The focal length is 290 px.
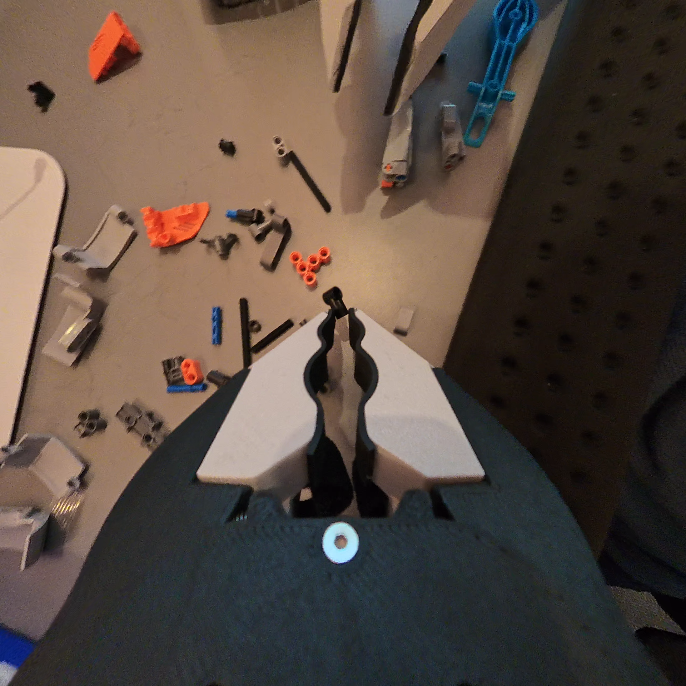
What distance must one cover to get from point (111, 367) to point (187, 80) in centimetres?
20.5

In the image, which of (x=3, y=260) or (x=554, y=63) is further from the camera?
(x=3, y=260)

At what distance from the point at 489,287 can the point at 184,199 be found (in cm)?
20.3

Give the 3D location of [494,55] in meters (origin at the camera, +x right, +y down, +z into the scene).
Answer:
(0.090, -0.171, 0.171)

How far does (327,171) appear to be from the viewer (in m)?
0.189

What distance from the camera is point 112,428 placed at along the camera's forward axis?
185 millimetres

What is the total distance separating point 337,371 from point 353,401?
0.068ft

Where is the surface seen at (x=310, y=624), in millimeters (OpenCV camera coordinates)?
(-5, 40, 41)

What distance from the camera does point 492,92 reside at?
168 millimetres

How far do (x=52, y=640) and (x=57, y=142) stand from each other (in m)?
0.297

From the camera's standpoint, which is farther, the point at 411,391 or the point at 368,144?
the point at 368,144

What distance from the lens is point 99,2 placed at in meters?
0.213

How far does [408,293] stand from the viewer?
0.178 meters

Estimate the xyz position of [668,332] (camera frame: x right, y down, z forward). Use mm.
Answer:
(173, -5, 153)

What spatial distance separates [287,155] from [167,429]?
0.192 meters

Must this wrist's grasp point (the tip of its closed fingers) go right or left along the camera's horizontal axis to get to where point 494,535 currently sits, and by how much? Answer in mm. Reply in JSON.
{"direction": "right", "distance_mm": 28}

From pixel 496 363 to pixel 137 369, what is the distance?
0.217 m

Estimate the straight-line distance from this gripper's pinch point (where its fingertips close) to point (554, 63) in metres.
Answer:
0.193

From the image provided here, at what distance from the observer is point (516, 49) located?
18.4 centimetres

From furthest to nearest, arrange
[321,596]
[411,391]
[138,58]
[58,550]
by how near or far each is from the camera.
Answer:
[138,58] > [58,550] > [411,391] > [321,596]

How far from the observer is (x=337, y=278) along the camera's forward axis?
183mm

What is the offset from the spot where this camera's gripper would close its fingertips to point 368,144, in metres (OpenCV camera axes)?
(0.017, -0.114, 0.036)

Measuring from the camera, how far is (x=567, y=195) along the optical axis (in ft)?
0.506

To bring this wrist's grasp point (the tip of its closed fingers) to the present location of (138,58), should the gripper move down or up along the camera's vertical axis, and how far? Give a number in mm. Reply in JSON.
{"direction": "up", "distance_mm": 189}

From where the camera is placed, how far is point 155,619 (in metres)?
0.041

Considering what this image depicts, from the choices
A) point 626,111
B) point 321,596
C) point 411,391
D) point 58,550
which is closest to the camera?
point 321,596

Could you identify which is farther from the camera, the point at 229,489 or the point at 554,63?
the point at 554,63
